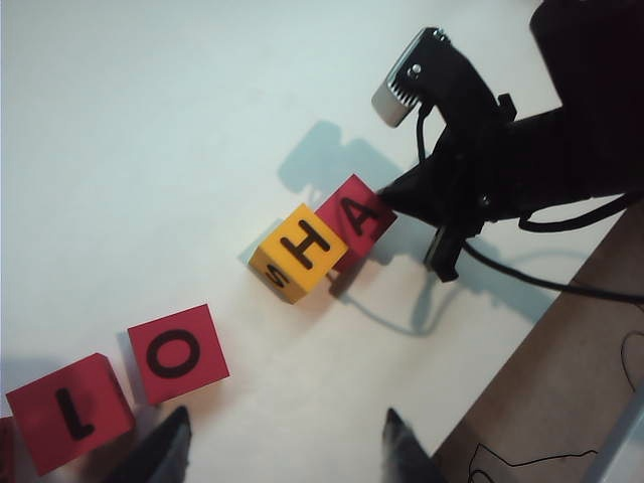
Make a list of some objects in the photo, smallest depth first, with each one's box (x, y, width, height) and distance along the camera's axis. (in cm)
1. red letter block: [7, 353, 127, 122], 26.3 cm
2. red letter block: [128, 305, 101, 100], 29.0 cm
3. yellow letter block: [250, 204, 97, 99], 32.8 cm
4. red letter block: [316, 174, 80, 98], 35.8 cm

